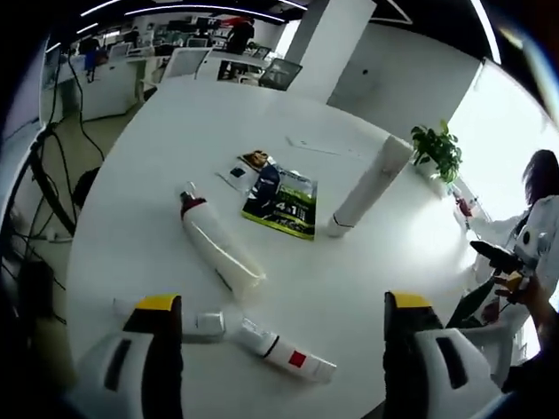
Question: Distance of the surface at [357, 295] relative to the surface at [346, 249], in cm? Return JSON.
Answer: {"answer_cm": 8.2}

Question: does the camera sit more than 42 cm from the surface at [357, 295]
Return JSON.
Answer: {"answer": false}

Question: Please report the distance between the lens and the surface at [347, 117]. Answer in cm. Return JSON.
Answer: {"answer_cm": 96.6}

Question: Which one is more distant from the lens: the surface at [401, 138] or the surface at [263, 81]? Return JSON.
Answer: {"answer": "surface at [401, 138]"}

